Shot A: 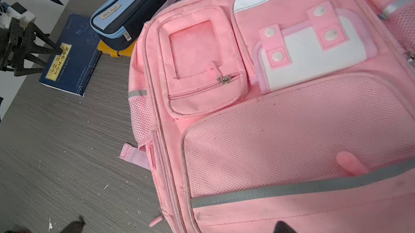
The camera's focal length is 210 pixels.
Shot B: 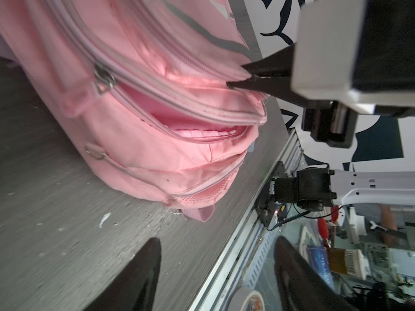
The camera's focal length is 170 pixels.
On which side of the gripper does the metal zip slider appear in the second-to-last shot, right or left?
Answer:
right
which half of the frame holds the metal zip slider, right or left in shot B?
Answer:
left
